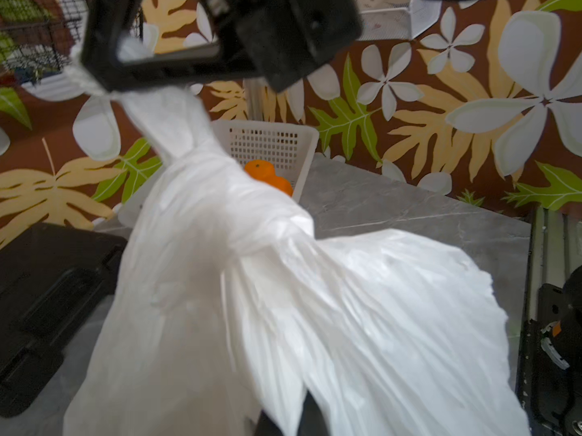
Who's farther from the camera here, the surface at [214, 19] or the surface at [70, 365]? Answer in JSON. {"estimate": "surface at [70, 365]"}
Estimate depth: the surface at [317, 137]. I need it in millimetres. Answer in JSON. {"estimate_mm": 562}
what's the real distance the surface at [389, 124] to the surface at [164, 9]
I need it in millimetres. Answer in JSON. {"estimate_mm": 525}
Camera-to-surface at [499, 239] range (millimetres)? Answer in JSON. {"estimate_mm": 489}
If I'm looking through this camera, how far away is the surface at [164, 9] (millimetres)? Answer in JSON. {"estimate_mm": 551}
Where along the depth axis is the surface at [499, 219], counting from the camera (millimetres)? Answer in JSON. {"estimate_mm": 528}
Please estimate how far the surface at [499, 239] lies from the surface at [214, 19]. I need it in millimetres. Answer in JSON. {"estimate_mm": 571}
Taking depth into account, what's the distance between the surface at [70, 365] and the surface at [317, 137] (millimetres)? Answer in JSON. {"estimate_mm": 524}
